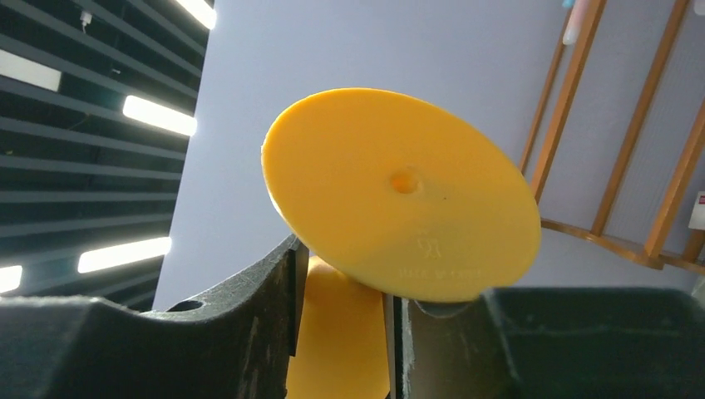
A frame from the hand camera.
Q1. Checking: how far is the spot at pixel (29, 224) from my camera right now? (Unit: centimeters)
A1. 173.1

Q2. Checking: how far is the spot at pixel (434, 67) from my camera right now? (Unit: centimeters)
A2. 58.1

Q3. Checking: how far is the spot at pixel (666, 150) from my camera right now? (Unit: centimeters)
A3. 50.8

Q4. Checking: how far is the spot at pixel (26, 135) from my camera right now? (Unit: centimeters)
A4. 156.3

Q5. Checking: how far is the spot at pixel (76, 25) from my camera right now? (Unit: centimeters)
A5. 161.5

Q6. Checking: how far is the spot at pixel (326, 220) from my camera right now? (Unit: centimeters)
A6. 8.7

